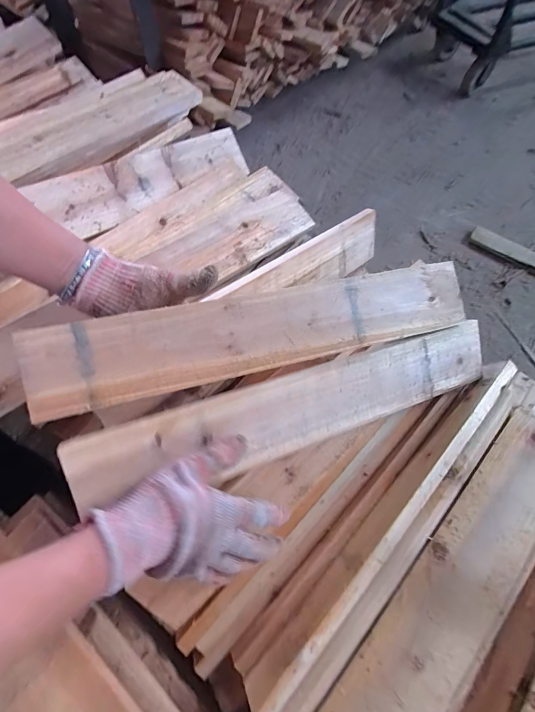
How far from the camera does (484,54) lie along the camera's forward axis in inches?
41.73

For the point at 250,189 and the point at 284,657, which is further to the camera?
the point at 250,189

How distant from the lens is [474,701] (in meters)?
0.382

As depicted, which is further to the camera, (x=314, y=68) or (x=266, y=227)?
(x=314, y=68)

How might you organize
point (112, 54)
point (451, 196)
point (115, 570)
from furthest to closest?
1. point (451, 196)
2. point (112, 54)
3. point (115, 570)

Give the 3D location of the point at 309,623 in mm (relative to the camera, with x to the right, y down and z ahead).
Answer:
(43, 273, 368)

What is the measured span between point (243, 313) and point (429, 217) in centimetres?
100.3

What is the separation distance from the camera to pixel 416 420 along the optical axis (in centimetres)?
49.9

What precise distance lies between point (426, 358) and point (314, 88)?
4.202 feet

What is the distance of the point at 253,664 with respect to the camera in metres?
0.379

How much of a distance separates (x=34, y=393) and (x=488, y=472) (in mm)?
517

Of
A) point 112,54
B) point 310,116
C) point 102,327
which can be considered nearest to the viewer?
point 102,327

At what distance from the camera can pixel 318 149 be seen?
1265 mm

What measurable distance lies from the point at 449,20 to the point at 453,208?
62.7 centimetres

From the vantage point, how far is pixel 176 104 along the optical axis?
0.581 metres

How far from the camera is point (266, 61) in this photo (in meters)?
1.006

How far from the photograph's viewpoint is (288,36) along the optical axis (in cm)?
102.0

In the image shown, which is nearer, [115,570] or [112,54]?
[115,570]

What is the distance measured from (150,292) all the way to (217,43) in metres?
0.906

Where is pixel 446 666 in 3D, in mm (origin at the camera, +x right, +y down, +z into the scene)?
(180, 313, 364)

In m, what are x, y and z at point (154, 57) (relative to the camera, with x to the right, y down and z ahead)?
(-0.277, -0.733, 0.887)

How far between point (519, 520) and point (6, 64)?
4.180 ft

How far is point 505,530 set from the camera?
420 mm
